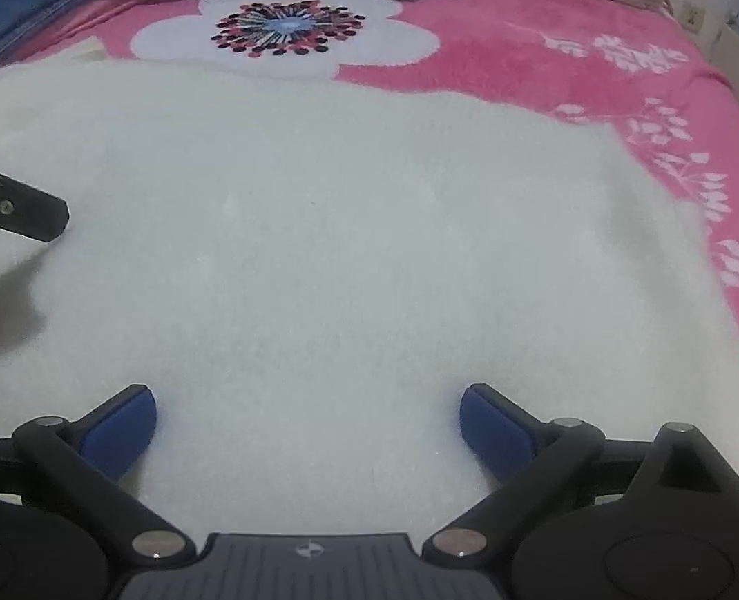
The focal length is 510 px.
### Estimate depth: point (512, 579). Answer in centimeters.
5.2 cm

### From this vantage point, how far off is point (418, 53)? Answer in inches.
14.2 in

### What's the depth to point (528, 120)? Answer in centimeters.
26.2 cm

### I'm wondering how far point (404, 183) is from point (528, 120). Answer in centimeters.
9.7 cm

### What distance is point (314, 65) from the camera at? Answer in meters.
0.344 m

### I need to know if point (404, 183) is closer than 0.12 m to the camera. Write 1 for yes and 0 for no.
0

